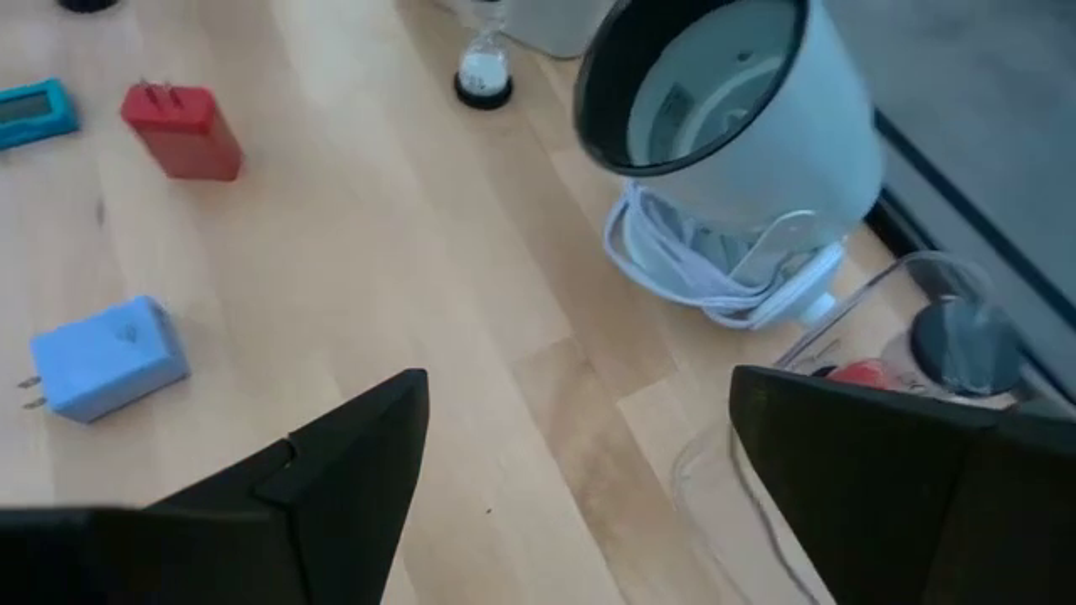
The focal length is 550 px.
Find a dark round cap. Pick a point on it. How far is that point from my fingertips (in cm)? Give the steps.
Where the fingertips would meet: at (588, 394), depth ≈ 10.9 cm
Dark round cap: at (962, 336), depth ≈ 24.5 cm
Ahead = object depth - fingertip depth = 24.5 - 10.9 = 13.6 cm
Right of the fingertips ≈ 18.2 cm
Down from the fingertips ≈ -0.2 cm
Straight-line distance = sqrt(ahead^2 + right^2 + down^2) = sqrt(13.6^2 + 18.2^2 + (-0.2)^2) = 22.7 cm
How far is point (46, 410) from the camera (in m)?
0.289
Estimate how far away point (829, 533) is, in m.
0.079
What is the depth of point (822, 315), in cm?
32.0
